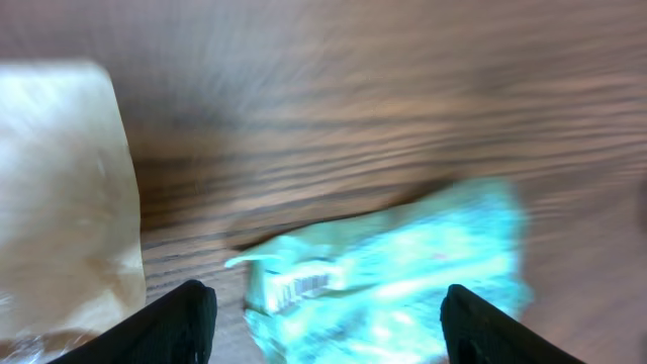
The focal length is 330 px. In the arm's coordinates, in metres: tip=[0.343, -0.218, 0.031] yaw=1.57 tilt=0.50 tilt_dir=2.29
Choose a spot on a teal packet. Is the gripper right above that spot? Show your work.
Teal packet: pixel (351, 278)
Spot straight below the gripper: (296, 269)
Offset right in the picture ≈ 0.021 m
Offset up in the picture ≈ -0.006 m
Picture right, in the arm's axes = (cos(yaw), sin(yaw)) = (cos(1.57), sin(1.57)) = (0.001, 1.000)
Picture up, in the arm's axes = (-sin(yaw), cos(yaw)) = (-1.000, 0.001)
Move = offset right × picture right + offset up × picture up = 0.021 × (0.001, 1.000) + (-0.006) × (-1.000, 0.001) = (0.006, 0.021) m
Goal = tip + move = (0.343, -0.218) + (0.006, 0.021) = (0.349, -0.197) m
Length of the move = √(0.006² + 0.021²) = 0.022 m
Lined up (within 0.02 m)? 0.022 ≥ 0.02, so no
